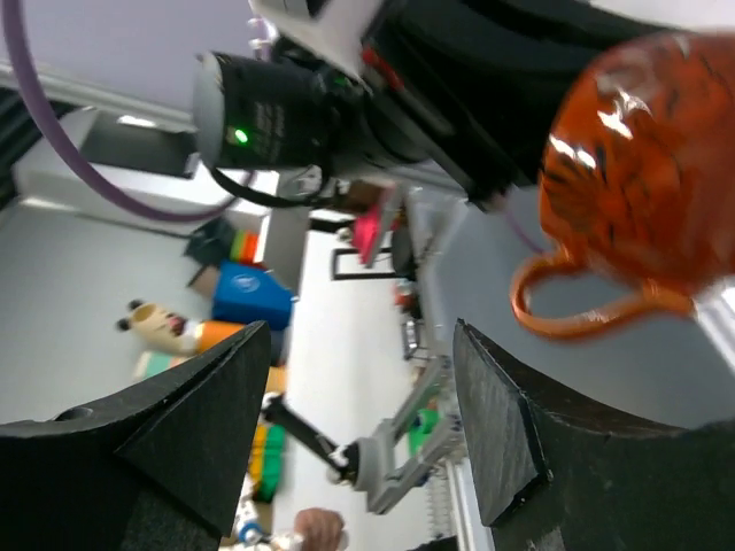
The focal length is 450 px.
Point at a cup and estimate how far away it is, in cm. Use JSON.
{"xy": [637, 172], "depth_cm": 11.7}
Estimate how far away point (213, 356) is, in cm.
10.7
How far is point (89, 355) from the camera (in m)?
2.69
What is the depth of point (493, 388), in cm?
9.3
